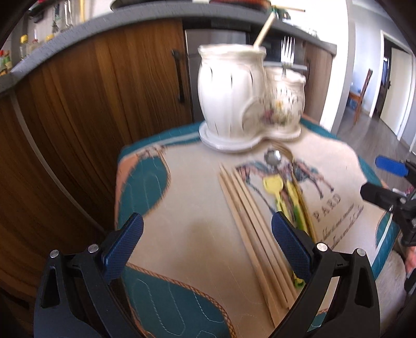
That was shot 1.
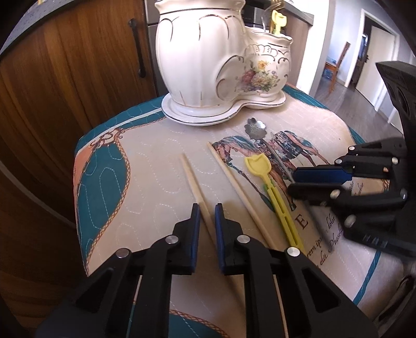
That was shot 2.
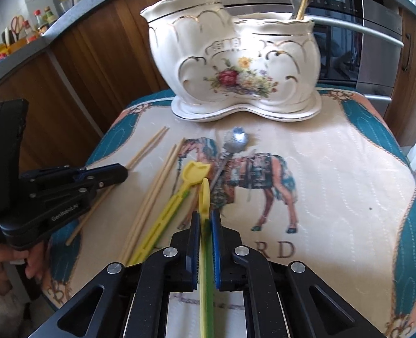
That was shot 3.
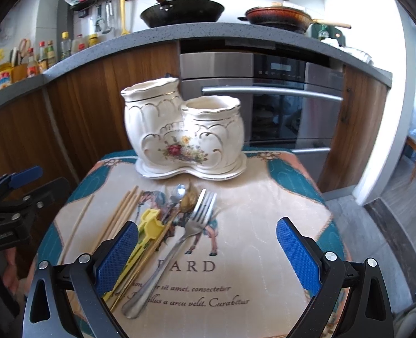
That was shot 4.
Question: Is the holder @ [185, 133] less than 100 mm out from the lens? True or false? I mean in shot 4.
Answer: False.

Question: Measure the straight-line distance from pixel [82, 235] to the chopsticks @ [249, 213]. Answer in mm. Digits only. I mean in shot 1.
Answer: 541

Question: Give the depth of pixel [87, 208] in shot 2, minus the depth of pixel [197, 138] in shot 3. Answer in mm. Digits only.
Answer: -84

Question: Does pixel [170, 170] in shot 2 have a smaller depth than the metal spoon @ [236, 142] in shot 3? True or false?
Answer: True.

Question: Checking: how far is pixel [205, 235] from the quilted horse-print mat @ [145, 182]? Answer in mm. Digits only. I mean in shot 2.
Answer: 74

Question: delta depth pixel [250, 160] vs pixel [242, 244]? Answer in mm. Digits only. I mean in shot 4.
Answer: 129

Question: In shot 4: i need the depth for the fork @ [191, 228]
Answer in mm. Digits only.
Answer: 199

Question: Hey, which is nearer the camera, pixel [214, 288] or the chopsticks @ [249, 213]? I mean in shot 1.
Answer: pixel [214, 288]

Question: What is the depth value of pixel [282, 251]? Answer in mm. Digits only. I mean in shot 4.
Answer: 160

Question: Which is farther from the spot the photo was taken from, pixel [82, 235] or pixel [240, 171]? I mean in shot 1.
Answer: pixel [82, 235]

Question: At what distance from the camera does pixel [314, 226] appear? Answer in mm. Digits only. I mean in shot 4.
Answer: 179

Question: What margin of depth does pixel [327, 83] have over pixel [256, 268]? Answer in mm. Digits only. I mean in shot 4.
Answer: 296

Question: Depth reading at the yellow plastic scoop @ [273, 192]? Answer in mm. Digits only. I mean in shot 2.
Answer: 131

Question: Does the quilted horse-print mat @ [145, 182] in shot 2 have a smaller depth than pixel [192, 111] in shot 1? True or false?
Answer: True.

